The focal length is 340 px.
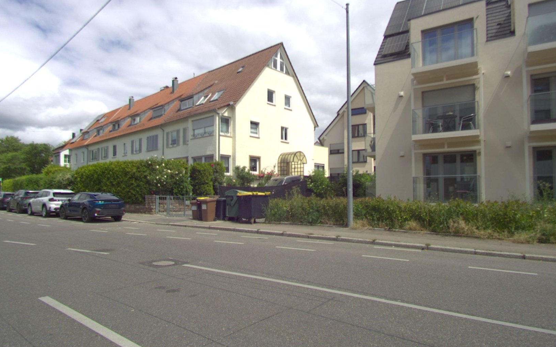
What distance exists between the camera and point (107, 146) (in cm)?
4115

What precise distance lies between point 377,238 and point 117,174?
17.4m

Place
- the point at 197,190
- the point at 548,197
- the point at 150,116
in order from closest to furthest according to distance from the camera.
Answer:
the point at 548,197 < the point at 197,190 < the point at 150,116

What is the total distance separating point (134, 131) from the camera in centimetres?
3599

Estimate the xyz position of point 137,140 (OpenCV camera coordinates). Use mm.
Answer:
(-15422, -3472, 36188)

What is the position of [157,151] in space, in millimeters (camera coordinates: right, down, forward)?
(-12120, -2173, 33239)

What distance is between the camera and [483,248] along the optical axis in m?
8.96

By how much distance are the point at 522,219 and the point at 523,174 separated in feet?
15.0

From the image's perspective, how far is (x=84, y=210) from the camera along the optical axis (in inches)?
632

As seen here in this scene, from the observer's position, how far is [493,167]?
14.3 m

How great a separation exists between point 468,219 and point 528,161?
432 cm

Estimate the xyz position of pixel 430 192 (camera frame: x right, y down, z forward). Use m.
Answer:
(6.88, 0.85, 15.89)

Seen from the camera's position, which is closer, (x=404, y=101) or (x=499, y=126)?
(x=499, y=126)

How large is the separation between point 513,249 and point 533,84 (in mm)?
8465

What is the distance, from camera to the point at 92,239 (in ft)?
34.0

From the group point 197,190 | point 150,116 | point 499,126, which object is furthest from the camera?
point 150,116

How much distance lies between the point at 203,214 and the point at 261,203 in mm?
2954

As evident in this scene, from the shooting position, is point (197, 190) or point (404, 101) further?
point (197, 190)

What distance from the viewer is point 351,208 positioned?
12.4 metres

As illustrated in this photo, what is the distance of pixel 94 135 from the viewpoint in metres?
46.4

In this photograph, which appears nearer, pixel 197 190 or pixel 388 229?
pixel 388 229

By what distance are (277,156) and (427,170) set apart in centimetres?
1545

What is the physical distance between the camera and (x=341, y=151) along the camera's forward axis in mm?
39406
